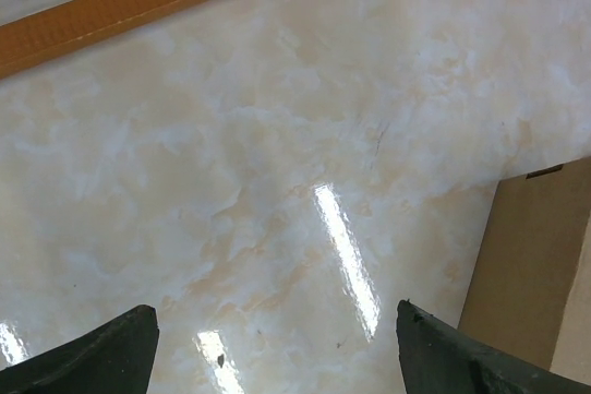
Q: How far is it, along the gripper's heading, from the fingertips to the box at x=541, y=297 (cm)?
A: 5.1 cm.
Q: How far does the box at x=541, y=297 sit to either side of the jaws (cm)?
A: Right 14.4 cm.
